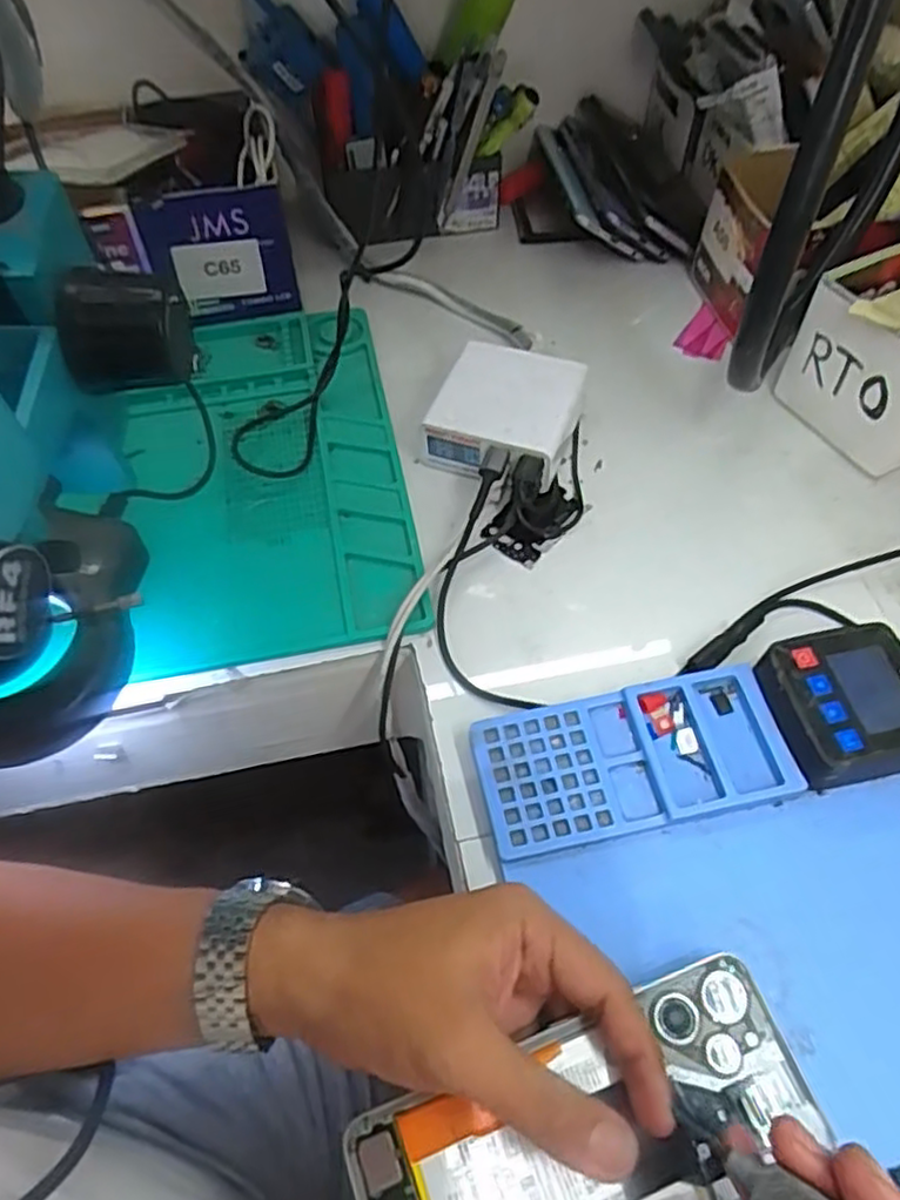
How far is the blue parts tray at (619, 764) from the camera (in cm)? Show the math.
Edges: (482, 796), (778, 726)
Real size ≈ 15.1 cm
Apparent size = √((778 - 482)² + (796 - 726)²) = 304 px
Focal length ≈ 770 px
Depth = focal length × real size / apparent size = 770 × 15.1 / 304 = 38.2 cm
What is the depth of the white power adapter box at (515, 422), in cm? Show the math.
Edges: (432, 402), (574, 430)
Real size ≈ 9.5 cm
Apparent size = √((574 - 432)² + (430 - 402)²) = 145 px
Depth = focal length × real size / apparent size = 770 × 9.5 / 145 = 50.4 cm
